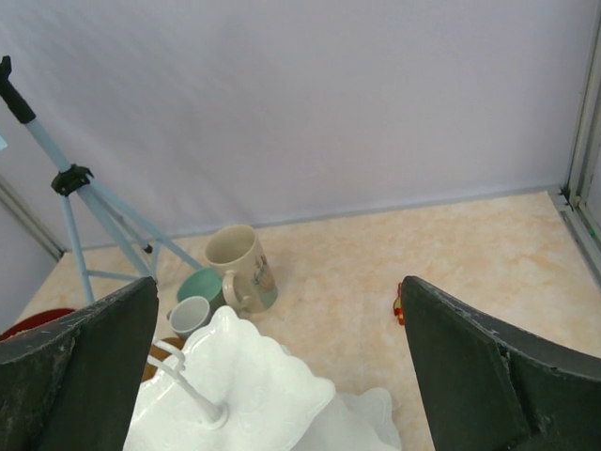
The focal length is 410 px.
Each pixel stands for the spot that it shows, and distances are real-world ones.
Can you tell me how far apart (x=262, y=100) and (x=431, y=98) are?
11.51 inches

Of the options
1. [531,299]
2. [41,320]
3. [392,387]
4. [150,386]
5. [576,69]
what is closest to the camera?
[150,386]

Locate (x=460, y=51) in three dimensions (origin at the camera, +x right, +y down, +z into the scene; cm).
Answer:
(24.9, -27.1, 63.6)

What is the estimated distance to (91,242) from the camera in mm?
1022

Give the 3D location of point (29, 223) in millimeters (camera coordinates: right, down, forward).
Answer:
(-675, -6, 984)

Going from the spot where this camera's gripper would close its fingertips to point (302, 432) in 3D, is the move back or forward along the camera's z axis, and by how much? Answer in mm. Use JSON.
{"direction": "forward", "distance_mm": 124}

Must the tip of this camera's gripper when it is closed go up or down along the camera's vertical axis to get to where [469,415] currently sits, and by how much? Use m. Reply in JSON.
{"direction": "down", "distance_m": 0.025}

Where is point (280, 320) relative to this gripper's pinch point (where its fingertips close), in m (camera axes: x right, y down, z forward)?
(-0.026, 0.139, 0.537)

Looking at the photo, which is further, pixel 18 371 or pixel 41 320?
pixel 41 320

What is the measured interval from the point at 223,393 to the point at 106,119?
2.179ft

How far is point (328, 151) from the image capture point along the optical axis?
0.784 meters

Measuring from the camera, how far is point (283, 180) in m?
0.843

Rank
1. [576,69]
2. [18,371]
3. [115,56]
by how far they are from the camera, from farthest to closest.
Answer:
[115,56]
[576,69]
[18,371]

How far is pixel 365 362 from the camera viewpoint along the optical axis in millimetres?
589

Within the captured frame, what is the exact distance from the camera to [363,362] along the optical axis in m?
0.590

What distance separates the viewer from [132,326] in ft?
0.390

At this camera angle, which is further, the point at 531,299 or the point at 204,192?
the point at 204,192

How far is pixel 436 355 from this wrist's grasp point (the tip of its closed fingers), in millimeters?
59

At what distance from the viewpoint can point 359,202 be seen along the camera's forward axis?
0.855 m

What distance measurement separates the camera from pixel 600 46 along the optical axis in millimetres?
595

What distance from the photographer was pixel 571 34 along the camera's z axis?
1.983ft

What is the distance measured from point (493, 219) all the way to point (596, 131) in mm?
209

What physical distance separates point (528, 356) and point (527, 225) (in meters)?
0.708

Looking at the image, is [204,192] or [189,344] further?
[204,192]

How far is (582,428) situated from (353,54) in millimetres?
672

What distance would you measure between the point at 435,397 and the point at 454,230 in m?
0.659

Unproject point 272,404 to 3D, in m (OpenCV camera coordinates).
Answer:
(-0.021, 0.135, 0.305)
